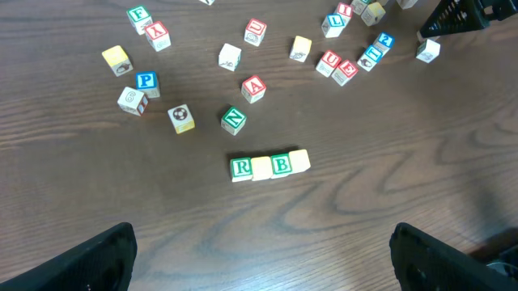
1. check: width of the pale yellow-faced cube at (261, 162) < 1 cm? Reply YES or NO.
NO
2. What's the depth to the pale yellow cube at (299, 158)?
The depth is 41.0 cm.
